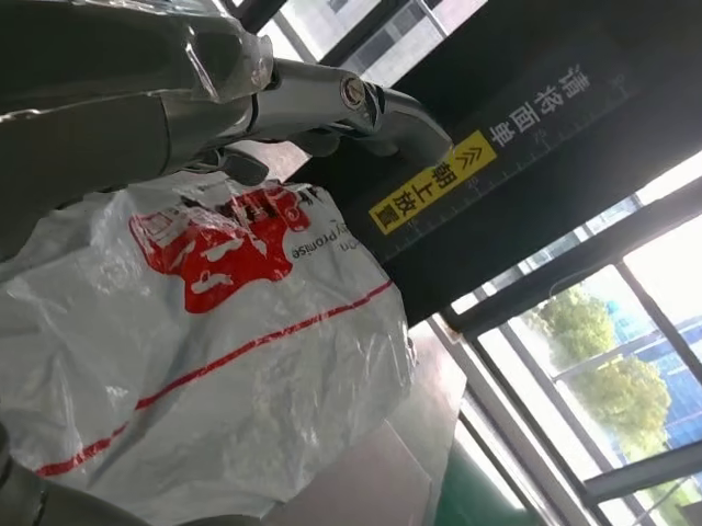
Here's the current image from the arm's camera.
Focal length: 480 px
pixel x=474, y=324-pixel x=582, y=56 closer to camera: pixel x=582, y=56
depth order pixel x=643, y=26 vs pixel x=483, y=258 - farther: pixel x=483, y=258
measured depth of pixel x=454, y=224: 32.6 cm
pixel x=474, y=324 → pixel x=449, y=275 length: 260.6 cm
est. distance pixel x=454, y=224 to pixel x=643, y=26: 14.8 cm
